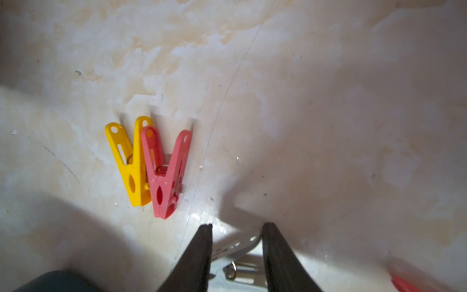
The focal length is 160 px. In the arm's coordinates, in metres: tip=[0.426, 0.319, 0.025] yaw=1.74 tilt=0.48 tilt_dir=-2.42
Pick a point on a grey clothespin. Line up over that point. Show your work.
Grey clothespin: pixel (239, 243)
Going straight down, the gripper lands at: (246, 229)
Offset right in the picture ≈ -0.004 m
Offset up in the picture ≈ -0.008 m
Picture right, in the arm's axes = (cos(yaw), sin(yaw)) = (cos(1.74), sin(1.74)) = (-0.168, 0.986)
Picture up, in the arm's axes = (-sin(yaw), cos(yaw)) = (-0.986, -0.168)
Move = offset right × picture right + offset up × picture up = -0.004 × (-0.168, 0.986) + (-0.008) × (-0.986, -0.168) = (0.009, -0.003) m
Goal = tip + move = (0.426, 0.319) + (0.009, -0.003) = (0.435, 0.316) m
Length of the move = √(0.009² + (-0.003)²) = 0.009 m
Lined up to begin with (within 0.02 m)? 0.009 < 0.02, so yes
